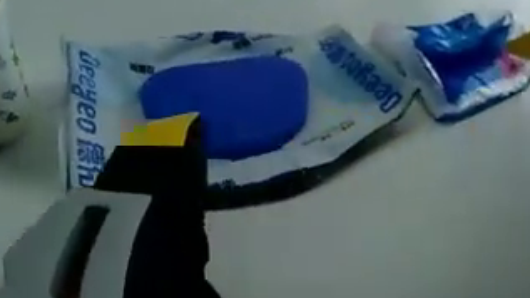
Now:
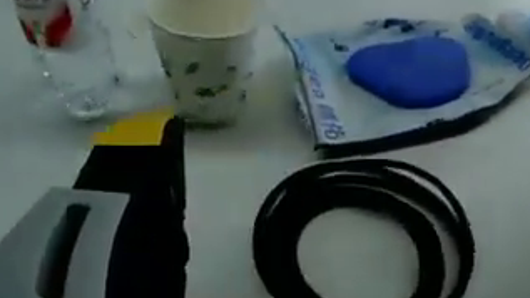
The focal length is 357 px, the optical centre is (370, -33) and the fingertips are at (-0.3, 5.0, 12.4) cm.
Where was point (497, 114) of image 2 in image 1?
[336, 175]
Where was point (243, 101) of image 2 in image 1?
[15, 123]
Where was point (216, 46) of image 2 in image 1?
out of view
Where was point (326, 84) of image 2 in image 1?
[106, 114]
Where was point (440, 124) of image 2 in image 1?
[232, 188]
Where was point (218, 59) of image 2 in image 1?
out of view
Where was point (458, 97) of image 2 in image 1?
[279, 148]
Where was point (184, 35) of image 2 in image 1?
out of view
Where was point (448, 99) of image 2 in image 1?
[265, 149]
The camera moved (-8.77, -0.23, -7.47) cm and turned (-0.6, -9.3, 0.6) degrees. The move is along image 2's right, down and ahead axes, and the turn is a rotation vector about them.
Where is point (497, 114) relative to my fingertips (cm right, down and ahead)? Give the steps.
In image 1: (336, 175)
Lens distortion: too large to triangulate
Depth ≈ 25.4 cm
Right of the camera ≈ 10.1 cm
Down from the camera ≈ 11.7 cm
From the fingertips = (right, down, depth) − fingertips = (10.1, 11.7, 25.4) − (-0.3, 5.0, 12.4) = (10.4, 6.7, 13.0) cm
Between the fingers? no
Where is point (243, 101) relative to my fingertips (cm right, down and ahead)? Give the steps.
In image 1: (15, 123)
Lens distortion: too large to triangulate
Depth ≈ 20.5 cm
Right of the camera ≈ -8.1 cm
Down from the camera ≈ 8.5 cm
From the fingertips = (right, down, depth) − fingertips = (-8.1, 8.5, 20.5) − (-0.3, 5.0, 12.4) = (-7.8, 3.5, 8.1) cm
Between the fingers? no
